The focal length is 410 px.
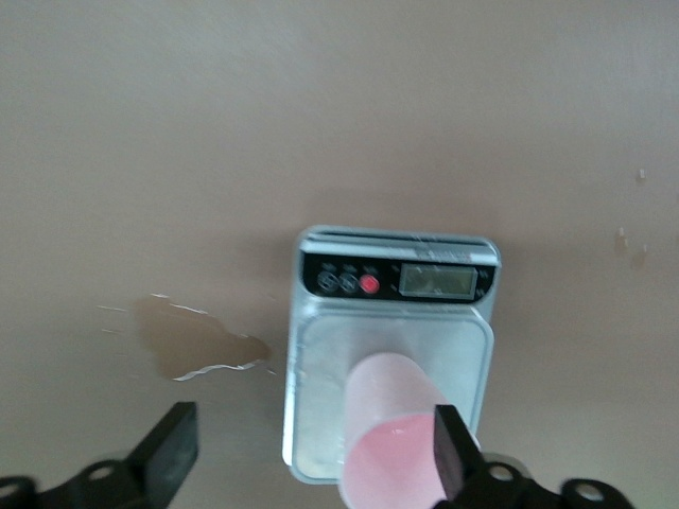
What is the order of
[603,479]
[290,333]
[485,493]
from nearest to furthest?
[485,493]
[290,333]
[603,479]

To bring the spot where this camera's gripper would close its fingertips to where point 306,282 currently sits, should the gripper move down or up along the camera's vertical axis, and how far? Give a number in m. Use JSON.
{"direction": "up", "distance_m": 0.046}

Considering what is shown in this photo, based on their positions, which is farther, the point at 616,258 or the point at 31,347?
the point at 616,258

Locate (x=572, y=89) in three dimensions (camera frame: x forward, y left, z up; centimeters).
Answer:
(28.7, -16.2, 12.0)

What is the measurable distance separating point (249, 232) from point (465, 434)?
211 millimetres

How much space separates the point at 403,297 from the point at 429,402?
90 millimetres

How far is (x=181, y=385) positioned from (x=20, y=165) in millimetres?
190

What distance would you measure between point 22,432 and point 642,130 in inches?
20.75

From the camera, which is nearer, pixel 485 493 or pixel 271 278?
pixel 485 493

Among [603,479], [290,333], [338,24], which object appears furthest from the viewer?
[603,479]

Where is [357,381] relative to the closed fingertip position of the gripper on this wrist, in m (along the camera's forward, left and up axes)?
(0.113, -0.020, -0.020)

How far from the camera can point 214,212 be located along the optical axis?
28.8 centimetres

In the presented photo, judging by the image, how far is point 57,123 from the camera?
26.2cm

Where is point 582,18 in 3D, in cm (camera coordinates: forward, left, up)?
(27.4, -16.2, 16.2)

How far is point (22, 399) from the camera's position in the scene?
31.4 centimetres

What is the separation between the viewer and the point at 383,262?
289 millimetres

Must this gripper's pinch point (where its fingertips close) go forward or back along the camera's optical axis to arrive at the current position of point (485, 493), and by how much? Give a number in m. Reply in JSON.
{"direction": "back", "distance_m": 0.067}

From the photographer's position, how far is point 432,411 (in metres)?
0.210

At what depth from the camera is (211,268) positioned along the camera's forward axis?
0.299 m

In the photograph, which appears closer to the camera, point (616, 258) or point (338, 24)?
point (338, 24)

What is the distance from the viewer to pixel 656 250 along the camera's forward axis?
33.0 cm

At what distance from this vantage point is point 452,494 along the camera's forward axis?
0.385ft

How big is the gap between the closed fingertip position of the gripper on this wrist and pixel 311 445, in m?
0.167

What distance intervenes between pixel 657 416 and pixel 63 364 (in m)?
0.514

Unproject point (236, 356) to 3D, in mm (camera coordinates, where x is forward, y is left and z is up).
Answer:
(321, 84, -76)

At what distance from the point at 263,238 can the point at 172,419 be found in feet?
0.577

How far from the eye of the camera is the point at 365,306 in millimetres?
295
